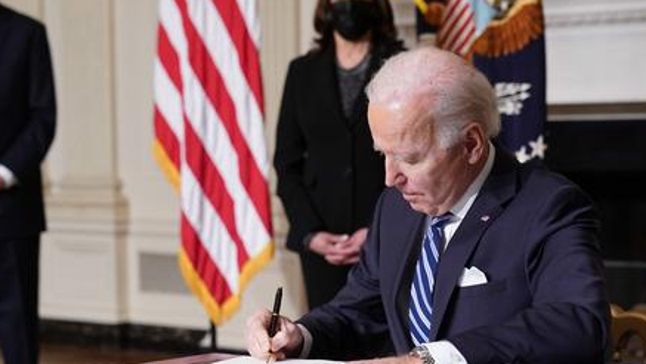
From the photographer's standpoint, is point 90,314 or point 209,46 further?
point 90,314

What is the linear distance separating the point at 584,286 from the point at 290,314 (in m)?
4.83

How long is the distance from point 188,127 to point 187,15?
17.7 inches

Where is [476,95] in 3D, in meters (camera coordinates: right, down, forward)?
(0.26, -0.15, 2.24)

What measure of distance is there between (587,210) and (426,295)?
328mm

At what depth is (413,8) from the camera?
5.98 metres

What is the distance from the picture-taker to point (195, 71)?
204 inches

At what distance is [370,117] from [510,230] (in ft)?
1.05

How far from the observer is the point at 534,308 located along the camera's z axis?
2.09m

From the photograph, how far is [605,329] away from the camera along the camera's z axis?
2.06m

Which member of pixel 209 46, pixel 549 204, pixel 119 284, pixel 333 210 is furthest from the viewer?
pixel 119 284

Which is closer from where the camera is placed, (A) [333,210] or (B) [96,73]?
(A) [333,210]

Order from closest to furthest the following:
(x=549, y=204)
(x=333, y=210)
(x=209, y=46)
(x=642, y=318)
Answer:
(x=549, y=204), (x=642, y=318), (x=333, y=210), (x=209, y=46)

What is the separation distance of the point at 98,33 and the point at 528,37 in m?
3.70

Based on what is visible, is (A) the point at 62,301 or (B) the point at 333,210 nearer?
(B) the point at 333,210

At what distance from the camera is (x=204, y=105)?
17.0 ft

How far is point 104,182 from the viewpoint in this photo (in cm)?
767

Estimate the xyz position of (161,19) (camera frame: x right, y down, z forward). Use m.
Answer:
(-0.65, -0.65, 5.25)

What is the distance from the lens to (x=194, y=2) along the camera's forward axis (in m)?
5.20

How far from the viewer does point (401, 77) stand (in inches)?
86.3

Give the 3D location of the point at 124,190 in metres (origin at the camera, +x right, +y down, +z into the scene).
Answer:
(-1.17, 0.05, 7.71)

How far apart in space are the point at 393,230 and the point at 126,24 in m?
5.36

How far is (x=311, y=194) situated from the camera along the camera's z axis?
14.5 feet
